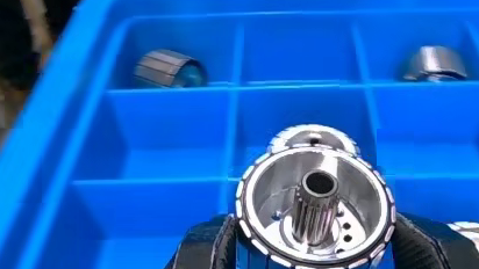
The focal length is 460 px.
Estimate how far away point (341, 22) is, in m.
0.20
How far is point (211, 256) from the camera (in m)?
0.08
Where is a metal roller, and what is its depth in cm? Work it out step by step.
Location: (315, 208)
Opposite edges: (237, 228), (393, 228)
Apparent size = 393 − 237 = 156 px
Real size ≈ 3.1 cm
Depth = focal length × real size / apparent size = 460 × 3.1 / 156 = 9.1 cm
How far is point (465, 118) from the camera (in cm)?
18.5
